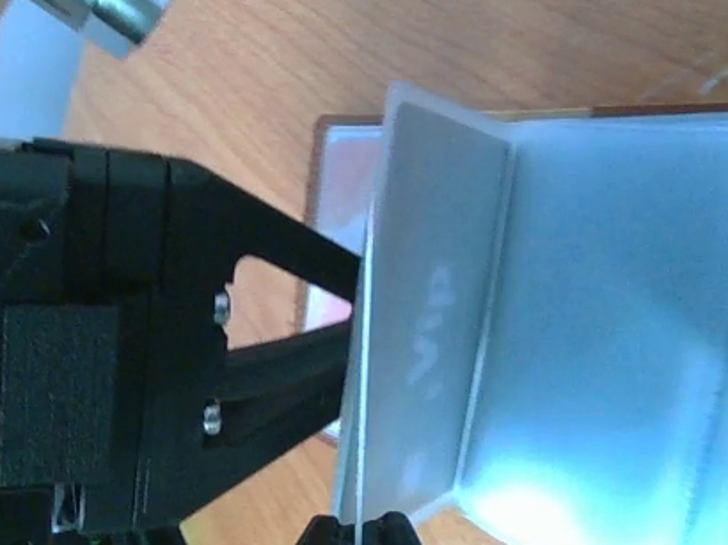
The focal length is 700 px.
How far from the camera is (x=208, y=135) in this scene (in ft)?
0.984

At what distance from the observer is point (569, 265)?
150 mm

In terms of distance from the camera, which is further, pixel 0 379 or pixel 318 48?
pixel 318 48

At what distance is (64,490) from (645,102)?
0.137 m

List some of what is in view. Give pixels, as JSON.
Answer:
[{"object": "floppy clear sleeve", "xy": [427, 292]}]

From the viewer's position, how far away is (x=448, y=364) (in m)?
0.153

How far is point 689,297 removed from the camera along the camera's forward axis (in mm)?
131

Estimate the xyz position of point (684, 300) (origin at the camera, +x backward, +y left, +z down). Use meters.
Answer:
(-0.132, -0.061, 0.005)

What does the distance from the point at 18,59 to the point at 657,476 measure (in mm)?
487

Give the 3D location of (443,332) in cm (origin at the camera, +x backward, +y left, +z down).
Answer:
(-14.9, -1.7, 1.3)

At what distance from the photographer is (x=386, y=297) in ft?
0.424

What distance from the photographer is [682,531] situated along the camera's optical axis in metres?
0.130

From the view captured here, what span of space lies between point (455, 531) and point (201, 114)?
208 mm

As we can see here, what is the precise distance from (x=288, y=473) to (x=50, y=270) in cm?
16.6

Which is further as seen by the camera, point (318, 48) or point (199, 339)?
point (318, 48)

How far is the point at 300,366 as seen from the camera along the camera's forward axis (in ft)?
0.480

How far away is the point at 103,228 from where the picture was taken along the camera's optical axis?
0.104 meters

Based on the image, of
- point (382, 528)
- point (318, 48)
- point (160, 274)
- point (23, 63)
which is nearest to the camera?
point (382, 528)
